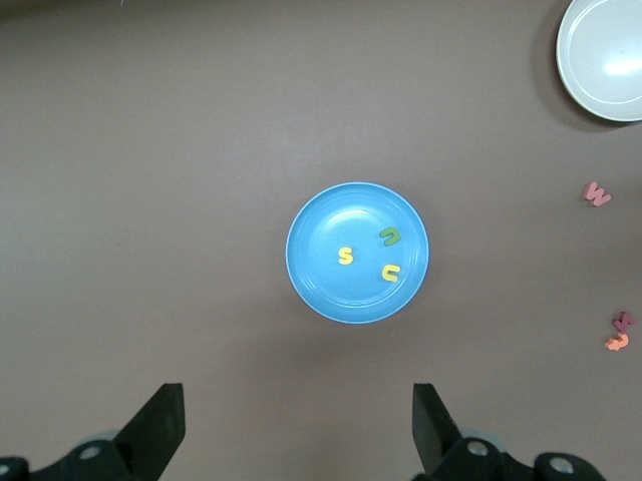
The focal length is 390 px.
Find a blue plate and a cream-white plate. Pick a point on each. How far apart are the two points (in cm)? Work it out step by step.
Blue plate: at (357, 253), depth ≈ 55.3 cm
Cream-white plate: at (600, 30), depth ≈ 51.9 cm
Gap across the image ≈ 44.1 cm
Depth gap = 55.3 − 51.9 = 3.4 cm
Distance = √(gap across the image² + depth gap²) = √(44.1² + 3.4²) = 44.2 cm
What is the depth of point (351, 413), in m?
0.58
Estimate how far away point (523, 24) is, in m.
0.52
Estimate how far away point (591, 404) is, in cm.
58.0
